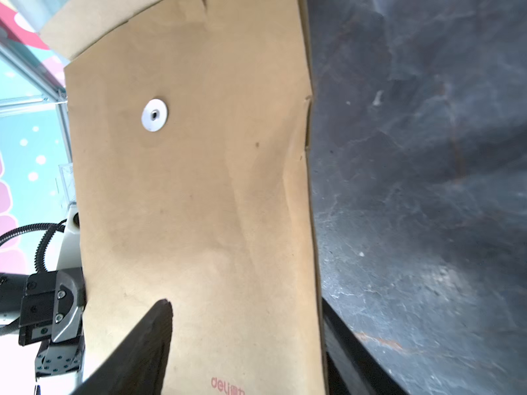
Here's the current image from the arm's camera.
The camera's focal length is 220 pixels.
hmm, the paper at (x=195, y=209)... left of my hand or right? left
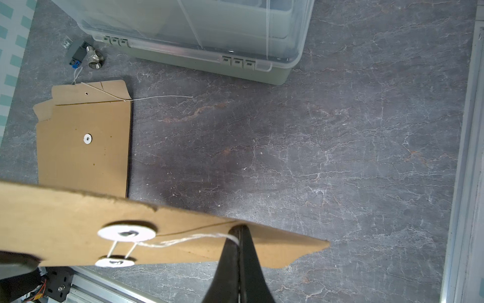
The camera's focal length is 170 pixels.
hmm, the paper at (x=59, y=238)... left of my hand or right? left
